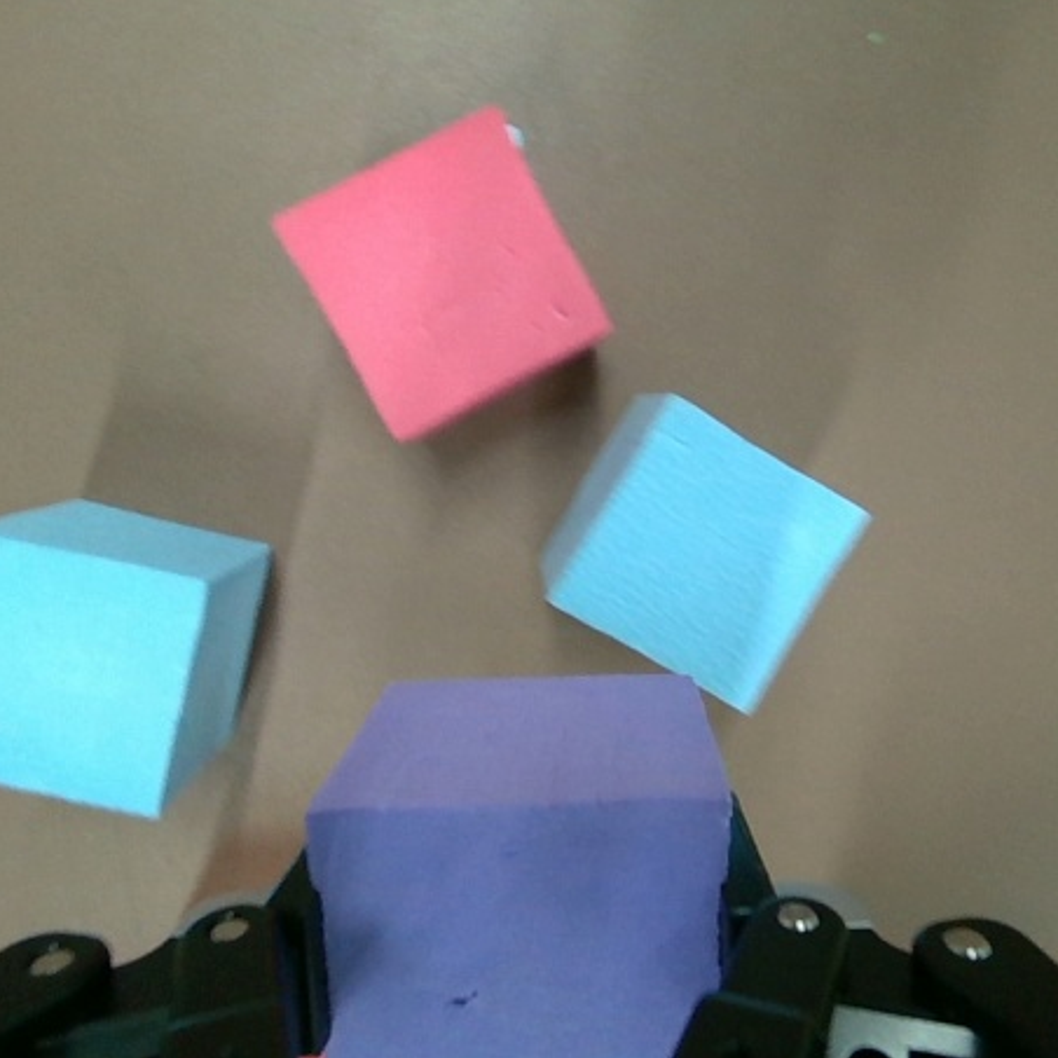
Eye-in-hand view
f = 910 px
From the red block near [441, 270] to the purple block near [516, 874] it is 0.142 m.
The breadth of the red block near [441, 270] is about 0.058 m.
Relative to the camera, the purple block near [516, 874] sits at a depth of 0.124 m.
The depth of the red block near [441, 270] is 0.215 m.
